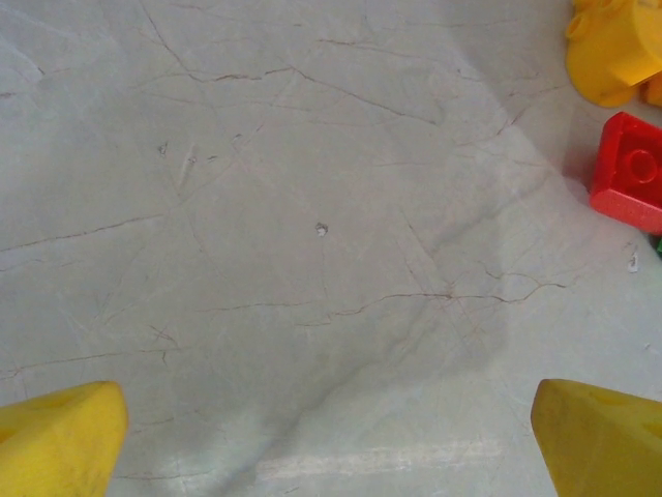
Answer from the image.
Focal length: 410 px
1. Looking at the image, does the red lego at (630, 171) sit to the right of the end effector?
yes
2. What vertical offset, in the gripper frame, lies between the red lego at (630, 171) and the gripper's approach axis? Roughly is fine.
3 centimetres up relative to the gripper axis.
3. depth of the red lego at (630, 171)
Roughly is fine.
It's about 15 centimetres away.
